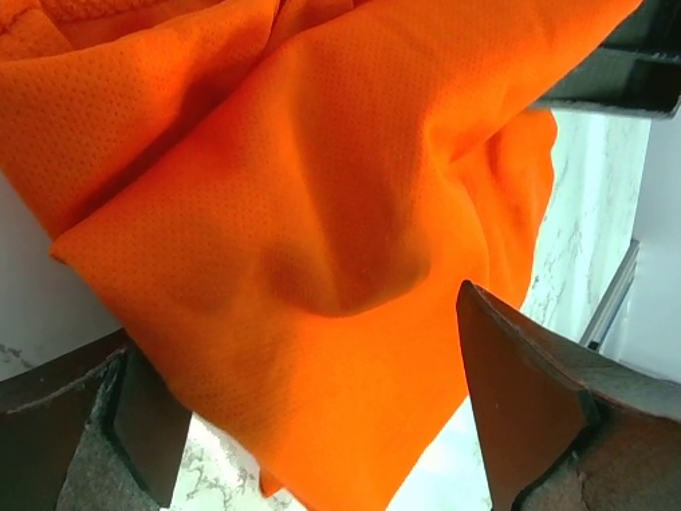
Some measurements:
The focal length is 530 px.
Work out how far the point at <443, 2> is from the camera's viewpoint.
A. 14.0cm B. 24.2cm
A

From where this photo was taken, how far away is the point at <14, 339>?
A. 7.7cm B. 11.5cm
B

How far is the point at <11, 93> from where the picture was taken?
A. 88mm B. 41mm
A

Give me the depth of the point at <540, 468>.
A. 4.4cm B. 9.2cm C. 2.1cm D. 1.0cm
B

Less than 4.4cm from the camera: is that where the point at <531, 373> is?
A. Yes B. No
B

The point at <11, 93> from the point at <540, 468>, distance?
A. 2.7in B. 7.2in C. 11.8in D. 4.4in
D

